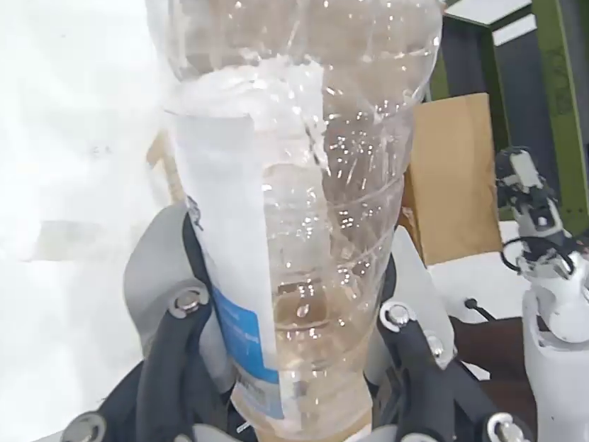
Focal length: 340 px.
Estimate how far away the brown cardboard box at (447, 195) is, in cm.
48.6
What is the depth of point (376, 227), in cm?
8.6
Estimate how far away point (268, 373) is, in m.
0.096
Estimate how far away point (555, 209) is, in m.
0.444
